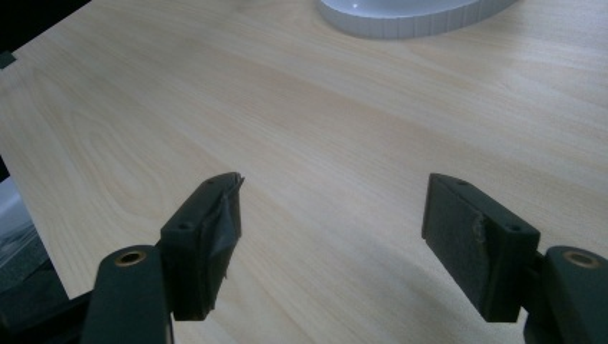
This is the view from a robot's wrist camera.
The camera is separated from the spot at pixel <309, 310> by fourteen centimetres.
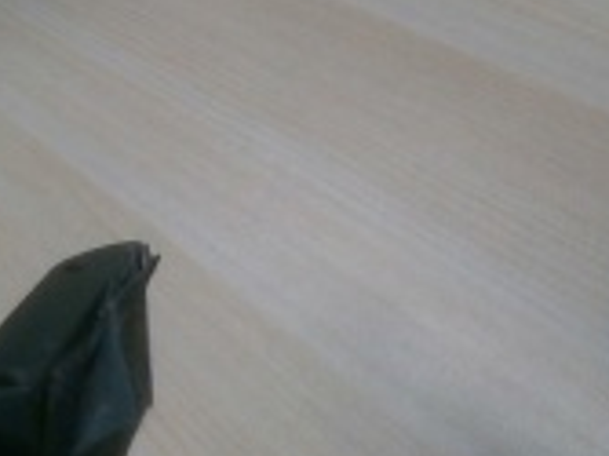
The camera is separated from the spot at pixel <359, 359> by sixteen centimetres.
